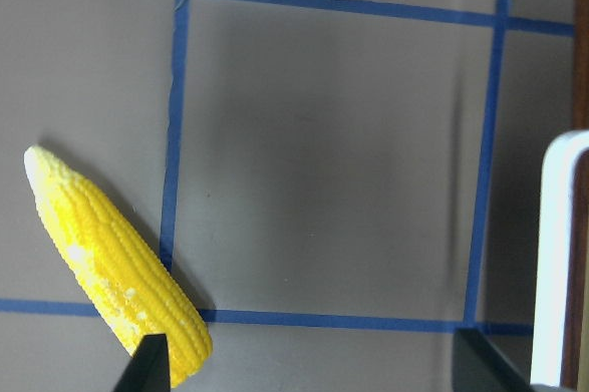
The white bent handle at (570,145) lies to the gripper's right.
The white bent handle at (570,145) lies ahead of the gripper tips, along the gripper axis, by 0.06 metres.
